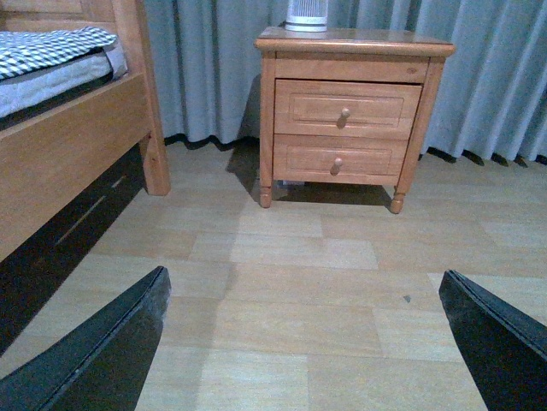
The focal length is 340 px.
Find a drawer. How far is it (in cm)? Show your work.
Location: (371, 110)
Edges: (275, 105), (414, 112)
Size in pixels = sqrt((414 - 275)^2 + (112 - 105)^2) = 139 px
True size ≈ 36.3 cm
Depth = focal length * true size / size in pixels = 340 * 36.3 / 139 = 88.8 cm
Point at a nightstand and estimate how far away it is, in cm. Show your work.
Location: (348, 93)
Edges: (260, 116), (428, 123)
Size in pixels = sqrt((428 - 260)^2 + (123 - 116)^2) = 168 px
True size ≈ 43.8 cm
Depth = focal length * true size / size in pixels = 340 * 43.8 / 168 = 88.6 cm
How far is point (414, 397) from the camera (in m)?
0.567
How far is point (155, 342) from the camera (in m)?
0.091
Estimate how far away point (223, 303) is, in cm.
74.2
